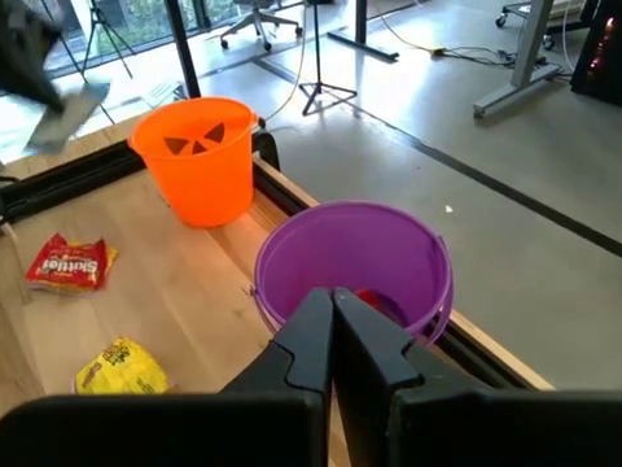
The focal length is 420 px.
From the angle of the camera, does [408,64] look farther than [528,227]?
Yes

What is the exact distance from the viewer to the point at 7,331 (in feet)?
1.421

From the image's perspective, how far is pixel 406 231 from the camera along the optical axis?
357 millimetres

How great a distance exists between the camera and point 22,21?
0.343 meters

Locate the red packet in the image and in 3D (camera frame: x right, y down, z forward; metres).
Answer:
(70,265), at (-0.276, 0.037, 0.469)

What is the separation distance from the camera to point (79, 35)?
3204 millimetres

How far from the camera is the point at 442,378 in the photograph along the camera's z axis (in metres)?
0.063

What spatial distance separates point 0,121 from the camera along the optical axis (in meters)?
2.729

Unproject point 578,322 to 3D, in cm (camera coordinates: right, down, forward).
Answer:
(86.2, 28.7, 138.1)

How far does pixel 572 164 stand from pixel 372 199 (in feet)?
3.178

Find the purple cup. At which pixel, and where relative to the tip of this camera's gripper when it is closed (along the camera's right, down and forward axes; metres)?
(351, 265), offset (0.031, 0.011, 0.281)

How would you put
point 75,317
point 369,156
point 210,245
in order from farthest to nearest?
point 369,156, point 210,245, point 75,317

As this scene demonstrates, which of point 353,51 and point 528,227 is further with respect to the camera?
point 353,51

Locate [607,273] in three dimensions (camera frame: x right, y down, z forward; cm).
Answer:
(104.8, 14.1, 152.0)

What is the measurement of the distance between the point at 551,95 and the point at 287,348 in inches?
116.06

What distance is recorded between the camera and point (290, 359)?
67mm

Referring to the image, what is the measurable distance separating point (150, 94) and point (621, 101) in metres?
2.860

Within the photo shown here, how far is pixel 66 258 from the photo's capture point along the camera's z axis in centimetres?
47.3

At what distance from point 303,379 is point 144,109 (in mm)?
2949
